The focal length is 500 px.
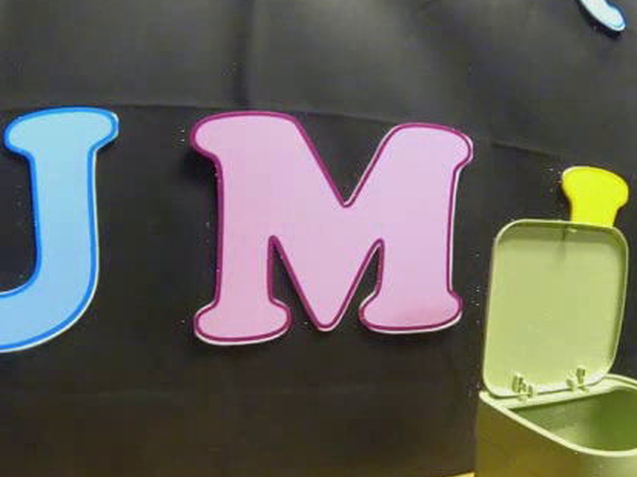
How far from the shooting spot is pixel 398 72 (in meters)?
0.616

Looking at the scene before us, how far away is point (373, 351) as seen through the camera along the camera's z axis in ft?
2.062

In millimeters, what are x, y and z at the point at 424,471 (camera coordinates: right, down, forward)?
(174, 398, 667)

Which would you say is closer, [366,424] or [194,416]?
[194,416]

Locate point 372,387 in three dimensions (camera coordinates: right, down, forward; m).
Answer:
(0.076, 0.225, 0.633)

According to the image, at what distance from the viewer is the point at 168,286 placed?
1.763ft

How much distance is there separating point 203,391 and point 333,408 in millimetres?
182

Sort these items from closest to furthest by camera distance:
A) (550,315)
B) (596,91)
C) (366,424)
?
(550,315) < (366,424) < (596,91)

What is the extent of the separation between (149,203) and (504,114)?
503 millimetres

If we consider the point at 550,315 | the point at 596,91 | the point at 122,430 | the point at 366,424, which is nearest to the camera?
the point at 550,315

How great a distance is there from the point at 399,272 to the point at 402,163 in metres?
0.158

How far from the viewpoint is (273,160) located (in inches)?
22.22

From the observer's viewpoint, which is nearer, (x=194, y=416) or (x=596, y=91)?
(x=194, y=416)

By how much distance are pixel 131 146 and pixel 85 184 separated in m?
0.070

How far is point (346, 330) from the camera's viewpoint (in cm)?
61.5

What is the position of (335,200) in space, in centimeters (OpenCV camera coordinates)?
(2.1, -5.3, 59.0)

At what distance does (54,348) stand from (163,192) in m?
0.242

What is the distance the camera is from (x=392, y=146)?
0.613m

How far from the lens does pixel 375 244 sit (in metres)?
0.610

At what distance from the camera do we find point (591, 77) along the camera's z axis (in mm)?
733

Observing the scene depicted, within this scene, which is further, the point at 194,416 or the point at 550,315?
the point at 194,416

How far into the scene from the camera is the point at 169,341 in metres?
0.543

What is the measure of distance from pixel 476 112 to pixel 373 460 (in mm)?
588
